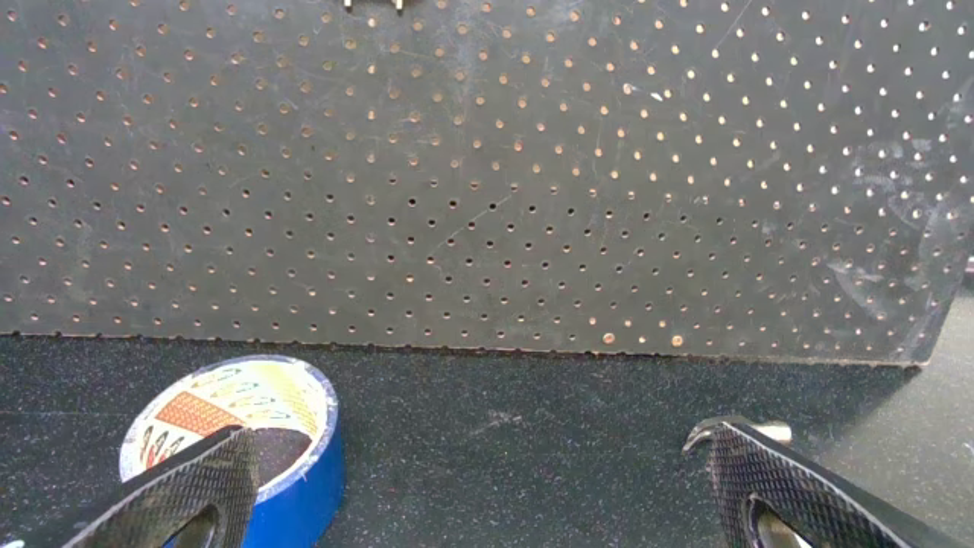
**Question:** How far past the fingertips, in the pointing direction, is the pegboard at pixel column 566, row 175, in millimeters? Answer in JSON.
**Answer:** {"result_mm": 235}

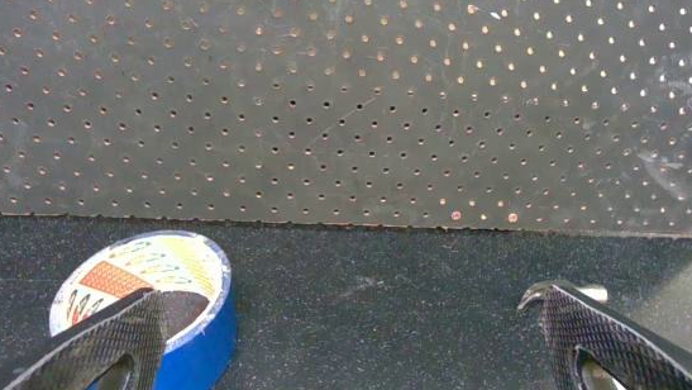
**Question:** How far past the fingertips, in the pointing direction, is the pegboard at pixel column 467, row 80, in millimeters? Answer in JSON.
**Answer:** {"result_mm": 239}

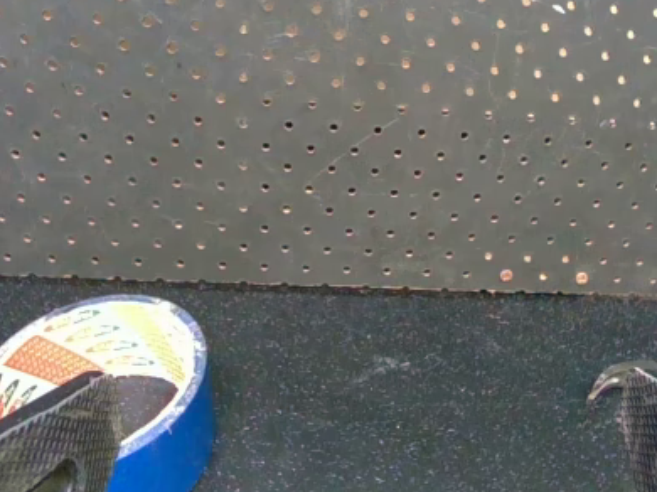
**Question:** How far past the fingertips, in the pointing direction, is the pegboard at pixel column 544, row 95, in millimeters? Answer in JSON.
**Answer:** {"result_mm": 241}

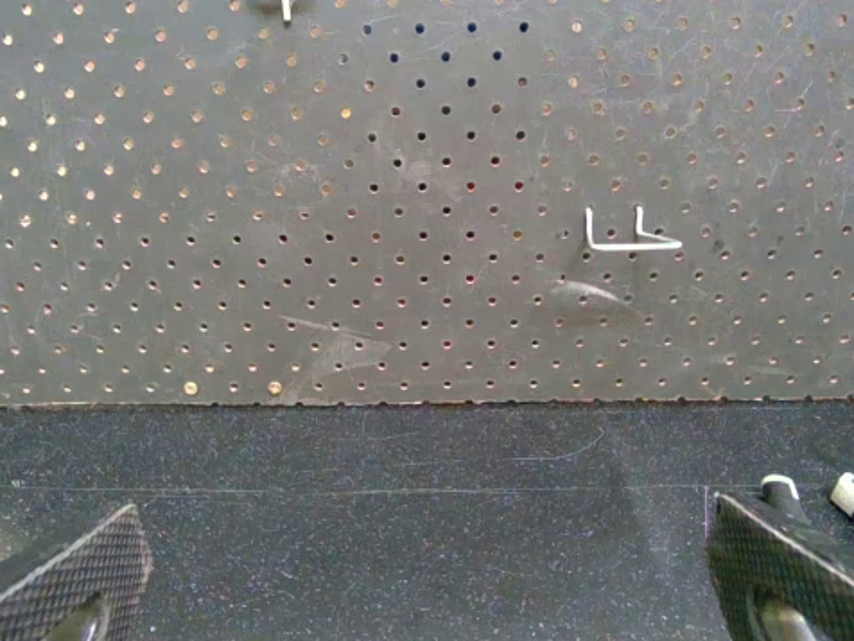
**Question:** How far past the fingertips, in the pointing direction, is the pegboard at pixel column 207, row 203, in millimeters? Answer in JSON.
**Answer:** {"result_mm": 235}

